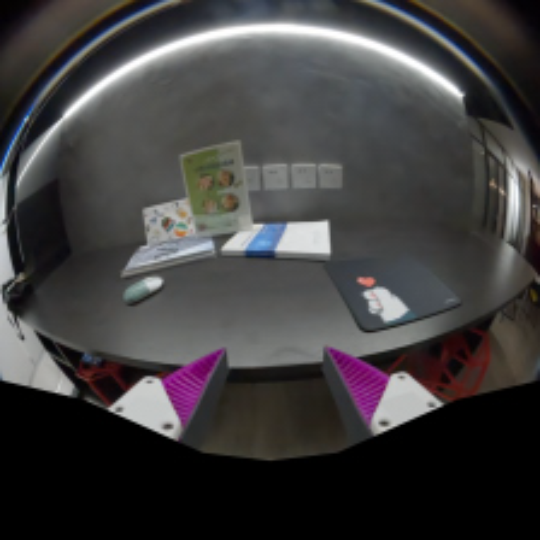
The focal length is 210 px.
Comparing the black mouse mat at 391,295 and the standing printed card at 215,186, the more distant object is the standing printed card.
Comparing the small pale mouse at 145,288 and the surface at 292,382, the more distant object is the surface at 292,382.
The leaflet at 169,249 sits sixty-five centimetres from the camera.
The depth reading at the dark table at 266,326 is thirty-four centimetres.
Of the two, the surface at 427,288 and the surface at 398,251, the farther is the surface at 398,251.
